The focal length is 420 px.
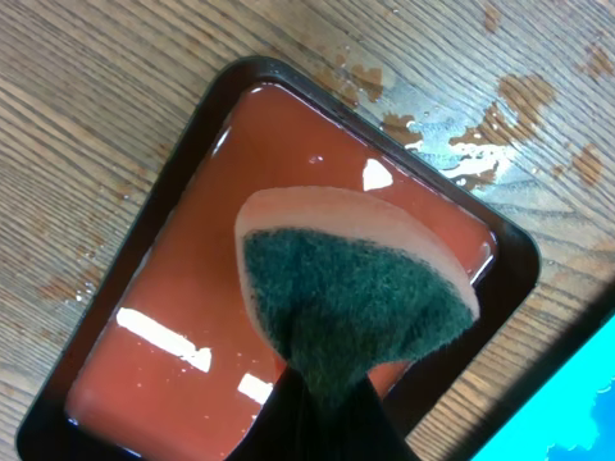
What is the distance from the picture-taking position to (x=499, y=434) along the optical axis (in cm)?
26.5

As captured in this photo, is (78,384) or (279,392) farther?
(78,384)

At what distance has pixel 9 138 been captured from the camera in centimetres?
23.7

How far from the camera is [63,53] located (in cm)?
22.5

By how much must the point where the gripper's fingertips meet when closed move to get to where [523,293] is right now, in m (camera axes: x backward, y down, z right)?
(-0.116, -0.001, 0.109)

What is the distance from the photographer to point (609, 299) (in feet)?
0.821

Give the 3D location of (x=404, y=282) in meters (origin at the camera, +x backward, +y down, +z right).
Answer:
(-0.078, 0.010, 0.018)

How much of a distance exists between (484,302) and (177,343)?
188 millimetres

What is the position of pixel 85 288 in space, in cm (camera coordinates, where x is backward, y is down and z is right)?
(-25.9, 3.6, -13.6)

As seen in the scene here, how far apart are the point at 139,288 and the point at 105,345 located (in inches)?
1.78

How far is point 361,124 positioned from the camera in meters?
0.226

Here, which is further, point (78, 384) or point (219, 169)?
point (78, 384)

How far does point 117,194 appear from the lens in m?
0.243

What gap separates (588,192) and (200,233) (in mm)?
228

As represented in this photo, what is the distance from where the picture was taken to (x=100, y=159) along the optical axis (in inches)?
9.39

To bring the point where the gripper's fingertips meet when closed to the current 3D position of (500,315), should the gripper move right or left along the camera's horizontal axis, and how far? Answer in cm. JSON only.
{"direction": "right", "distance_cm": 10.1}

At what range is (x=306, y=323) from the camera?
2.98 inches

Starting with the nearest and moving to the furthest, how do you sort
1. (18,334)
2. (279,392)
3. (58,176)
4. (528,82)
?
(279,392), (528,82), (58,176), (18,334)

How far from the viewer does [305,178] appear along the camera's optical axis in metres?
0.235

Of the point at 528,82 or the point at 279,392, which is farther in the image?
the point at 528,82

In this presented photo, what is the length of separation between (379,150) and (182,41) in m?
0.120

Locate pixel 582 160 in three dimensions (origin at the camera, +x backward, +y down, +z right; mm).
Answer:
(-230, -40, 157)

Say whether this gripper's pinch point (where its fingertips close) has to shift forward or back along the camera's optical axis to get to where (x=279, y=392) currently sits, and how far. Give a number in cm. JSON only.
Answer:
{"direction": "back", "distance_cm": 2.0}

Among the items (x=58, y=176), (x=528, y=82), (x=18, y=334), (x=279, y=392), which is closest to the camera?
(x=279, y=392)

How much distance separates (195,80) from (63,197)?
10.4 centimetres

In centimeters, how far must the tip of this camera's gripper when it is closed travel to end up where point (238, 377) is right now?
19.1

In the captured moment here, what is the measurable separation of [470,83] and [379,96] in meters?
0.050
